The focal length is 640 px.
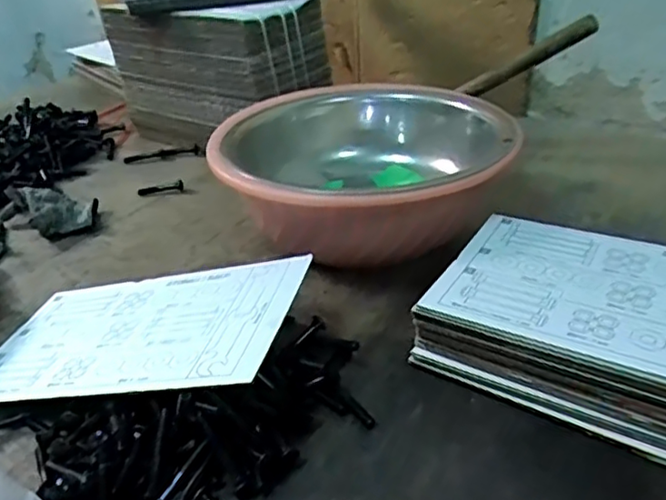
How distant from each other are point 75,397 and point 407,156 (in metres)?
0.540

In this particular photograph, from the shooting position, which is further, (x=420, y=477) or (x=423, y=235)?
(x=423, y=235)

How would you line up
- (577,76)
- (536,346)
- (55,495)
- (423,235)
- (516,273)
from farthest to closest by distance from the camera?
(577,76) > (423,235) > (516,273) > (536,346) > (55,495)

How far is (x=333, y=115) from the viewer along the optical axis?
2.979ft

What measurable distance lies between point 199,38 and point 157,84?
0.488ft

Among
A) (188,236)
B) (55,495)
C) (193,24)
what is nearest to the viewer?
(55,495)

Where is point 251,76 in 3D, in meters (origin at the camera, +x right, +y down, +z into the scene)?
(-0.125, -0.265, 0.973)

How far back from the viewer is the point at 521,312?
1.796 ft

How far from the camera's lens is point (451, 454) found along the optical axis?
0.521 metres

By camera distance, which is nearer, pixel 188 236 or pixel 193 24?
pixel 188 236

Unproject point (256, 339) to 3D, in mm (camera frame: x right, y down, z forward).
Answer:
(-65, 76, 540)

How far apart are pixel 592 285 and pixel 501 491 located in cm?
20.6

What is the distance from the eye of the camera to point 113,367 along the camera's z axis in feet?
1.878

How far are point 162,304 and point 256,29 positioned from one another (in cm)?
48.8

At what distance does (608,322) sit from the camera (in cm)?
52.8

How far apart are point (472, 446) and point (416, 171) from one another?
18.50 inches

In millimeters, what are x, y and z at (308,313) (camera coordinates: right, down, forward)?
(-26, 67, 680)

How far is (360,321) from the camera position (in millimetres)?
679

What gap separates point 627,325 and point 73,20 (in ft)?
6.076

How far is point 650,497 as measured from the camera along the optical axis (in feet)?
1.545

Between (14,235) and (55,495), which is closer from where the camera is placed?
(55,495)

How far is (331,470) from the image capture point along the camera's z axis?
51.3 cm

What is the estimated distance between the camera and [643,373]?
0.472m
